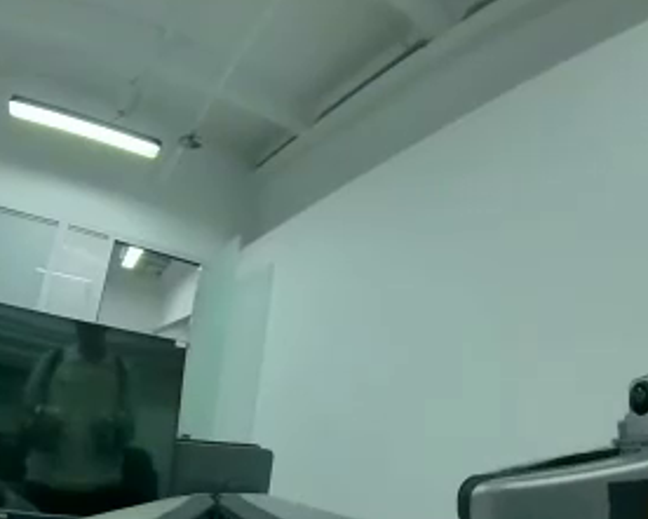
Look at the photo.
<question>Please tell me whether the point at (489, 482) or the point at (179, 257) is farther from the camera.</question>
<answer>the point at (179, 257)</answer>
<question>Find which of the point at (158, 275) and the point at (282, 22) lies farther from the camera.</question>
<answer>the point at (158, 275)</answer>
<question>Is it the point at (362, 287) or the point at (329, 135) that's closer to the camera?</question>
<answer>the point at (362, 287)</answer>
<question>I'd like the distance from the camera to the point at (369, 226). Answer in m. No need to be exact.</question>
<answer>~2.2 m</answer>
<question>Estimate, in the real 3D scene, the distance from the point at (282, 22) to the point at (489, 482). Answer in m. No need to be exact.</question>
<answer>~2.9 m</answer>
<question>From the point at (369, 226), how far is the point at (362, 287) in m? No need to be exact.</question>
<answer>~0.4 m</answer>
